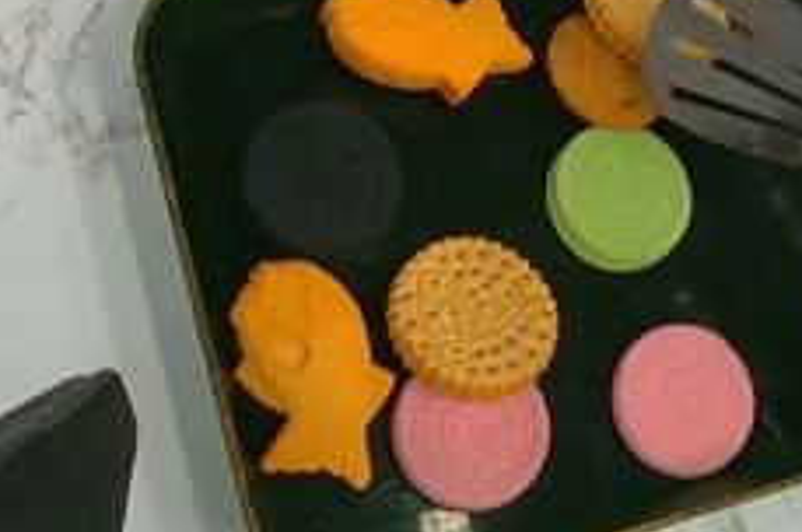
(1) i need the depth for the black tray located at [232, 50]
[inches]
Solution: approximately 15.3 inches
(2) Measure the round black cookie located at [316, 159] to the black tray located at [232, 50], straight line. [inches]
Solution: approximately 1.7 inches
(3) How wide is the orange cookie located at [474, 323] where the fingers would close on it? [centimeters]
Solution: approximately 4.8 centimeters
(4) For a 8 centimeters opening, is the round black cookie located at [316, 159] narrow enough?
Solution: yep
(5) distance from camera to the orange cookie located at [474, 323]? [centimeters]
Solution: approximately 37.6 centimeters
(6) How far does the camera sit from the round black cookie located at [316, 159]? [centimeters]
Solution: approximately 37.9 centimeters
